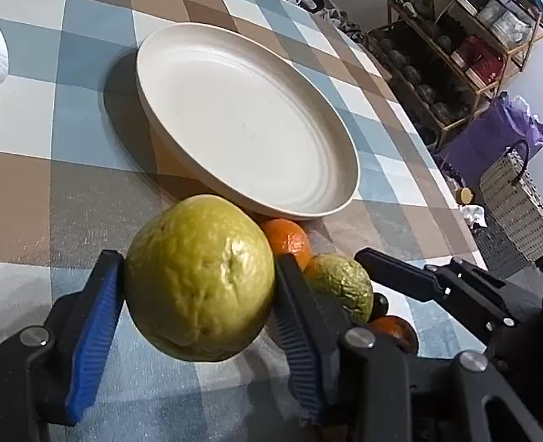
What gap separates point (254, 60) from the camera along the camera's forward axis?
349 mm

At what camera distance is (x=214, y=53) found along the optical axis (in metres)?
0.323

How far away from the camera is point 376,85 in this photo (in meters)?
0.573

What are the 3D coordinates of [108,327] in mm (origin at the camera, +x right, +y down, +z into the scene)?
(-42, 30, 96)

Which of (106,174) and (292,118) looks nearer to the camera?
(106,174)

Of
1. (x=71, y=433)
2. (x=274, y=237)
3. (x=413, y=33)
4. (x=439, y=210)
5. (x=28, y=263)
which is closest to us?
(x=71, y=433)

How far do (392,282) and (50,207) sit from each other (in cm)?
20.2

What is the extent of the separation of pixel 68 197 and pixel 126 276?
3.99 inches

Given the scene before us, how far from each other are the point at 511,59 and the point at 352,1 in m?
1.199

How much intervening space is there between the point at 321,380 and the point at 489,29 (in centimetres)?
168.4

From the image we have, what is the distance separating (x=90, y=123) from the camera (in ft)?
0.715

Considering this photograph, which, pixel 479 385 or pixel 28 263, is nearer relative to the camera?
pixel 479 385

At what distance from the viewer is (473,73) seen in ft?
4.555

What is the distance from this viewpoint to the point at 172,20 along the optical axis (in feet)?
1.118

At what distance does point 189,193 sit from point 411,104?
1674mm

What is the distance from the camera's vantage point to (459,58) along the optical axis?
4.679 ft

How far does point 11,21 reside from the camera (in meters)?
0.218

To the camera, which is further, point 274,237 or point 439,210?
point 439,210

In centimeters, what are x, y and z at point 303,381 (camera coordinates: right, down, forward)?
(0.9, 3.7, 8.7)

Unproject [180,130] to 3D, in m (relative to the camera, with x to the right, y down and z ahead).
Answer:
(-0.061, -0.061, 0.258)

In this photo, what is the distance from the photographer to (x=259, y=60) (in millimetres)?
351

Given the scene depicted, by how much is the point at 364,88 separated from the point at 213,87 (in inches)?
11.81

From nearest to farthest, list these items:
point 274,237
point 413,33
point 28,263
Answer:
point 28,263
point 274,237
point 413,33
